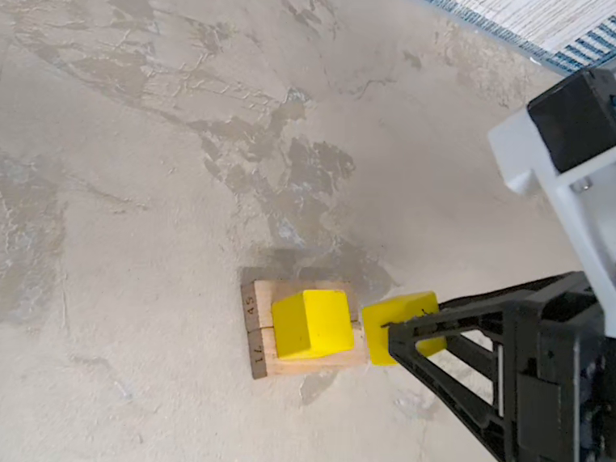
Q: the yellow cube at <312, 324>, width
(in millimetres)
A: 41 millimetres
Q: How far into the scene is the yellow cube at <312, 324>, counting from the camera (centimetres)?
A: 27.8 centimetres
